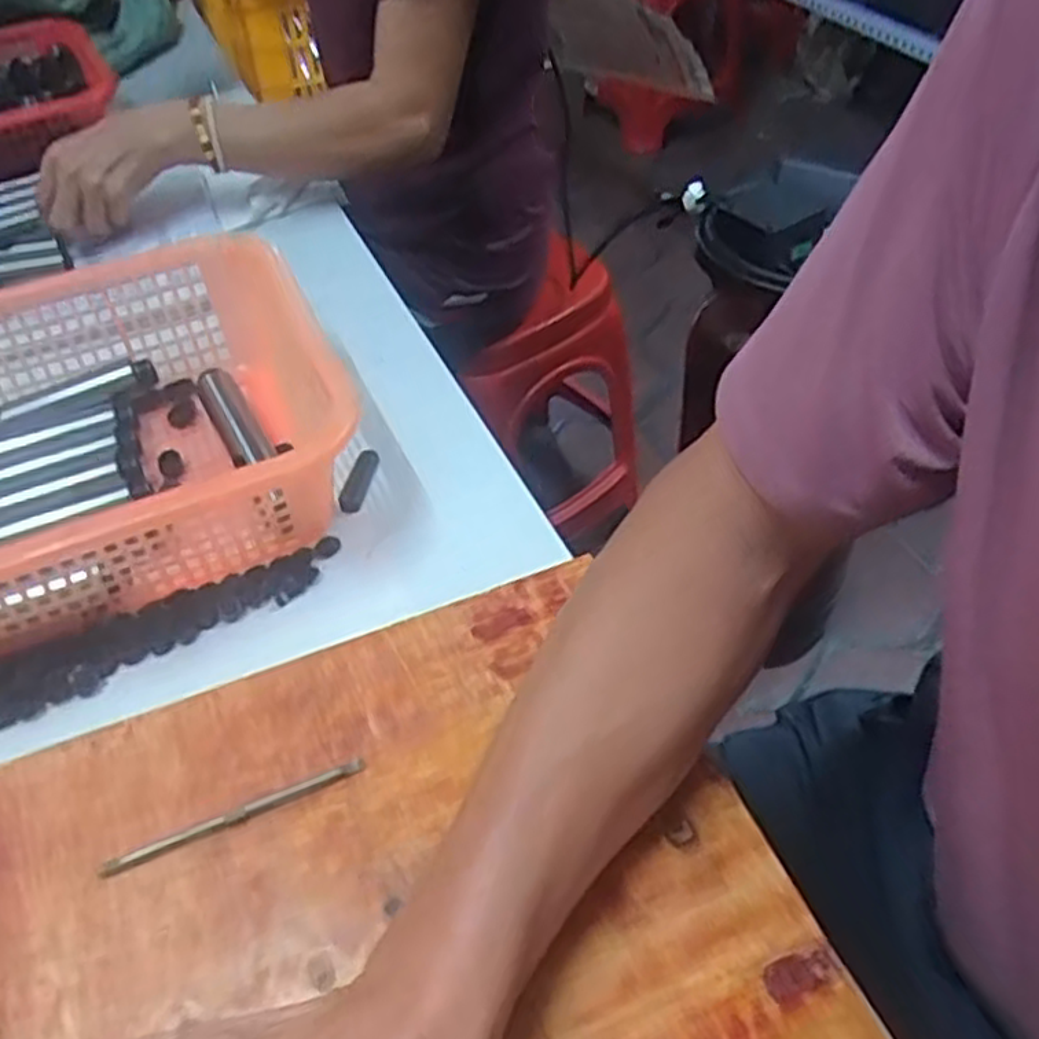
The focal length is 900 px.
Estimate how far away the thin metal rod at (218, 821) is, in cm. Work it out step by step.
Edges: (98, 873), (362, 764)
True size ≈ 12.6 cm
Size in the image = √((362 - 98)² + (873 - 764)²) = 286 px
Distance from the camera = focal length × true size / size in the image = 900 × 12.6 / 286 = 39.7 cm
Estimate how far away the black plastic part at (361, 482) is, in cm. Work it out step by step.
Edges: (372, 449), (344, 514)
True size ≈ 4.4 cm
Size in the image = √((372 - 344)² + (514 - 449)²) = 71 px
Distance from the camera = focal length × true size / size in the image = 900 × 4.4 / 71 = 55.8 cm
